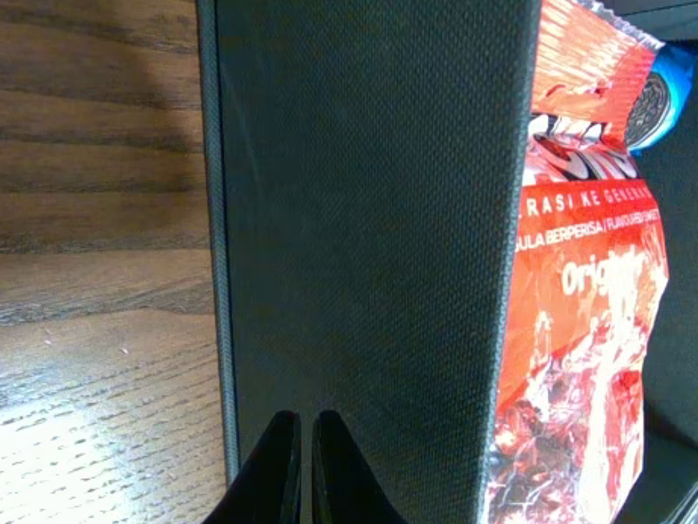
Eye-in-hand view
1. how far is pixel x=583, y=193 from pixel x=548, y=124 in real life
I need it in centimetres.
1.8
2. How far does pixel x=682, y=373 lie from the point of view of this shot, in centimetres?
23.0
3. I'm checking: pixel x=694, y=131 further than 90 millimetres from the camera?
yes
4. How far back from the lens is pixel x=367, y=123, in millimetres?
77
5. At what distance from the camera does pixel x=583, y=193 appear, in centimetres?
10.6
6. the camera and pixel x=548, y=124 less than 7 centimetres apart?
no
